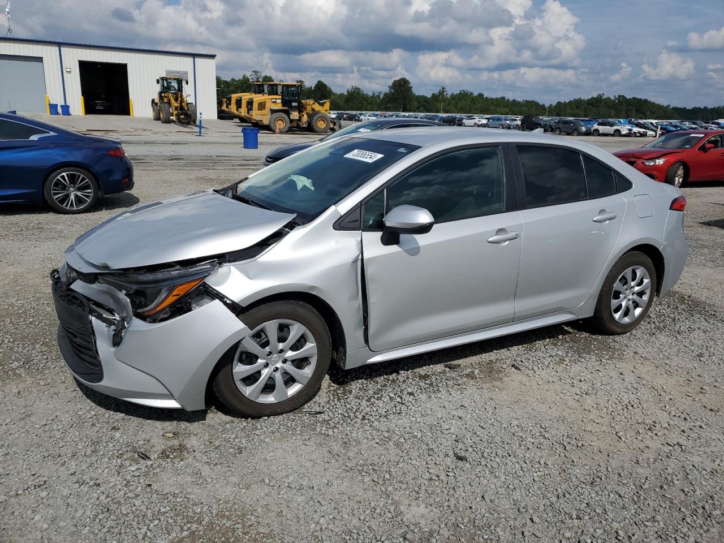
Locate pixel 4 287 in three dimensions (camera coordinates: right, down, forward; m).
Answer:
(-3.30, 0.15, 5.44)

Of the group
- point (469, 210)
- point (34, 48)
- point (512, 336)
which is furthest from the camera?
point (34, 48)

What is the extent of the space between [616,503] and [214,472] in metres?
1.98

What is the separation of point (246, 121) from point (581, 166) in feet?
112

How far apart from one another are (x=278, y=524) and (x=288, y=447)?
0.59 metres

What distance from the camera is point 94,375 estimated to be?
3.20 metres

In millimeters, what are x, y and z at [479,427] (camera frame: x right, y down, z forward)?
(691, 916, 3457)

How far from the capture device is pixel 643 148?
14.4 m

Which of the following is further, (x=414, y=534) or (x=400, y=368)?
(x=400, y=368)

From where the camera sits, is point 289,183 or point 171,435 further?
point 289,183

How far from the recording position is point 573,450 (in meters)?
3.27

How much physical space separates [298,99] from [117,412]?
3055cm

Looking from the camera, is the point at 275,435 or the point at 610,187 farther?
the point at 610,187

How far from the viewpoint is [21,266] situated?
611 cm

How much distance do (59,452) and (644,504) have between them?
2.95 m

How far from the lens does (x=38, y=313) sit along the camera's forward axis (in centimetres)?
482

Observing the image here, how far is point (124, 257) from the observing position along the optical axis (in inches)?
127

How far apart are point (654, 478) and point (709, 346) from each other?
2205 mm

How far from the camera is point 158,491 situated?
2816 mm

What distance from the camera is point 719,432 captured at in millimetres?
3510

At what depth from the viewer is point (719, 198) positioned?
13148 millimetres

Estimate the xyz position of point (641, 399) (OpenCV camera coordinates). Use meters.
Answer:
(1.85, 0.84, 3.89)

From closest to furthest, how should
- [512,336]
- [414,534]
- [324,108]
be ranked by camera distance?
[414,534], [512,336], [324,108]
